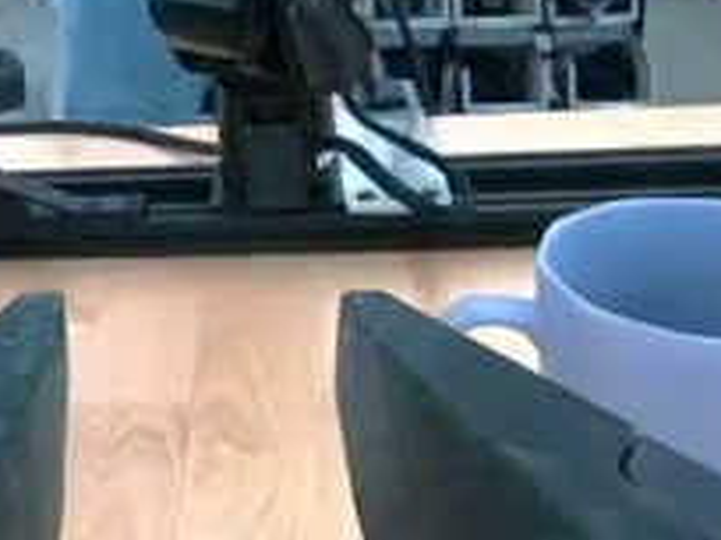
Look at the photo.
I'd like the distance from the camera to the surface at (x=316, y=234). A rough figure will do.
I'd estimate 56 centimetres.
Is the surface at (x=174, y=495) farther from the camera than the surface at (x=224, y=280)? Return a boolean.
false
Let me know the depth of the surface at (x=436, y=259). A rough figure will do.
56 centimetres.
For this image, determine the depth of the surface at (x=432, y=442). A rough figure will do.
9 centimetres from the camera.
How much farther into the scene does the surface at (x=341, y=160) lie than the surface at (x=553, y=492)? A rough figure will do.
That's about 51 centimetres.
